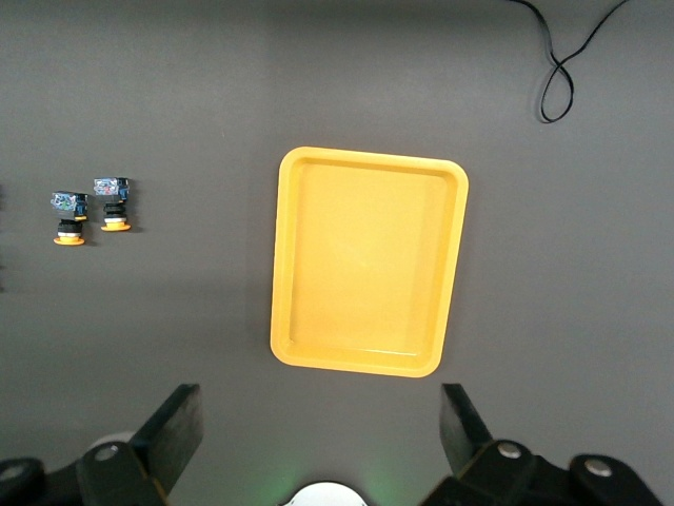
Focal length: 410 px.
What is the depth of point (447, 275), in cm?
59.9
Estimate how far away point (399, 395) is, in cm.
67.7
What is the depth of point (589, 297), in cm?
62.4
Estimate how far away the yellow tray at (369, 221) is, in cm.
62.7
